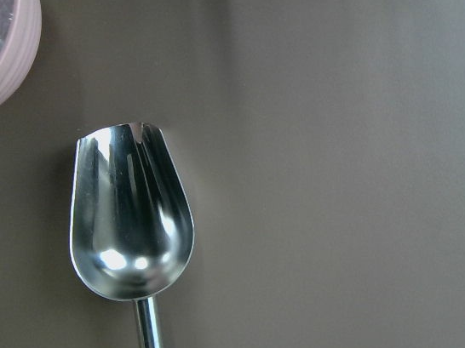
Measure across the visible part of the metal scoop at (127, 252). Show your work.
Actual size: about 9.2 cm
Edge pixels: (70, 251), (189, 255)
Apparent size = sqrt((189 - 70)^2 + (255 - 251)^2) = 119 px
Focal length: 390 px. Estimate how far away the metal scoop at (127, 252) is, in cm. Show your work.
Depth = focal length * actual size / apparent size = 390 * 9.2 / 119 = 30.2 cm
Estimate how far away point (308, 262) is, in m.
0.36
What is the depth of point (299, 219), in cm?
36.0
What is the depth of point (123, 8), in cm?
34.3
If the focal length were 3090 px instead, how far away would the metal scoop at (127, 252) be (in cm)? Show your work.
Depth = focal length * actual size / apparent size = 3090 * 9.2 / 119 = 238.9 cm
